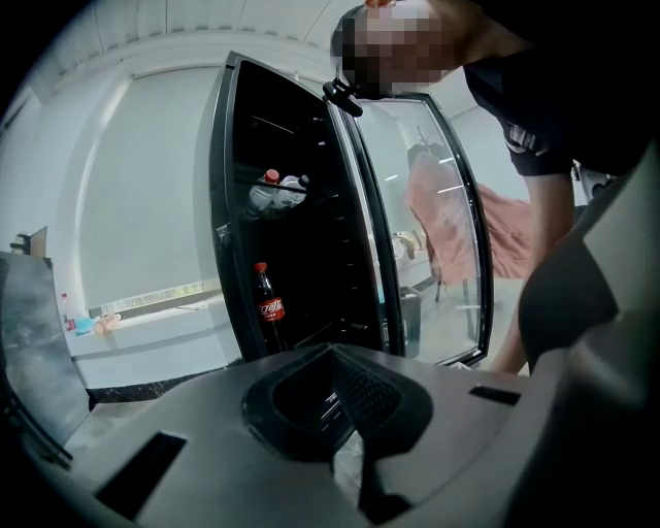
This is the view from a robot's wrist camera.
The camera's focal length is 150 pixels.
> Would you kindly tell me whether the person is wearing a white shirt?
No, the person is wearing a dark shirt.
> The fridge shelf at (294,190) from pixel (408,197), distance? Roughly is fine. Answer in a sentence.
The distance separating the fridge shelf at (294,190) and pixel (408,197) is roughly 41cm.
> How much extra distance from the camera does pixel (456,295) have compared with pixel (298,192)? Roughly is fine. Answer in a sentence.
With pixel (298,192) set to zero depth, pixel (456,295) sits at 12cm.
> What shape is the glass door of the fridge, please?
The glass door is roughly rectangular, though the lens makes it look a little curved.
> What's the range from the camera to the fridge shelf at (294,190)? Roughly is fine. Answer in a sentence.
The range from the camera to the fridge shelf at (294,190) is 40cm.
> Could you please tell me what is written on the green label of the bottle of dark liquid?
The label on the bottle of dark liquid is actually red, not green, and it has white lettering.
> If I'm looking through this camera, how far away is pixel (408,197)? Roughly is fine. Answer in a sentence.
The z-distance from the camera to pixel (408,197) is 52cm.
